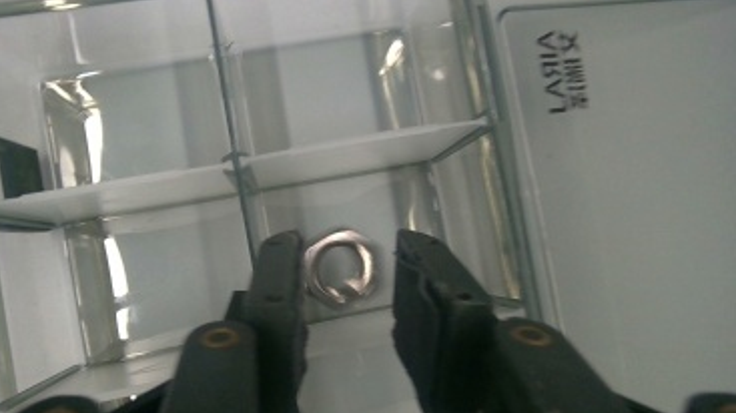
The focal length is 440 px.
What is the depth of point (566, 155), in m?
0.146
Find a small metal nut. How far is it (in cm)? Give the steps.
Pixel: (335, 295)
Endpoints: (333, 233), (347, 304)
Size in pixels = √((347 - 333)² + (304 - 233)²) = 72 px
Real size ≈ 2.4 cm
Distance from the camera = focal length · real size / size in pixels = 440 · 2.4 / 72 = 14.7 cm
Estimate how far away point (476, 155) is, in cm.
15.1
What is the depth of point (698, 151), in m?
0.153
